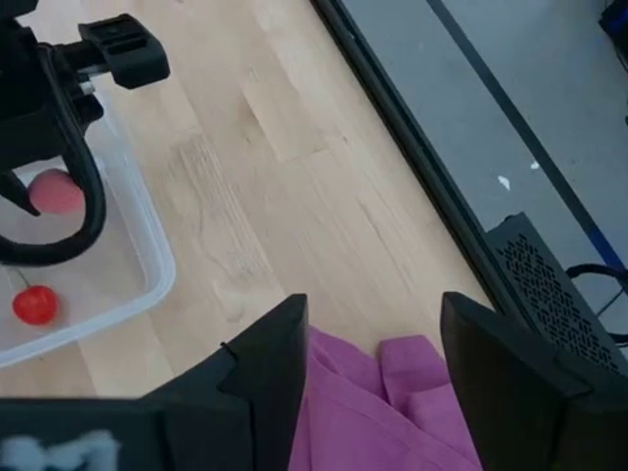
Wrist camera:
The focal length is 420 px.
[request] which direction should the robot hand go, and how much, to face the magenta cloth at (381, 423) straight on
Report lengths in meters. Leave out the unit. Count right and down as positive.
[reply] [0.020, 0.152]
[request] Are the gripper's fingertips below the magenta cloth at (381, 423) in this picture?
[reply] no
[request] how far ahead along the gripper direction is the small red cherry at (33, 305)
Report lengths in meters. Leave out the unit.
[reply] 0.133
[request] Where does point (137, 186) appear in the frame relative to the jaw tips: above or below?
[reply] above
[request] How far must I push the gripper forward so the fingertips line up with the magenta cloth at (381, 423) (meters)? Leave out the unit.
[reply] 0.118
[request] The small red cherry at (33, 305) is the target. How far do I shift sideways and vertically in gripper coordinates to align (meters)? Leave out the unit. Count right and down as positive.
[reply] [-0.197, 0.075]
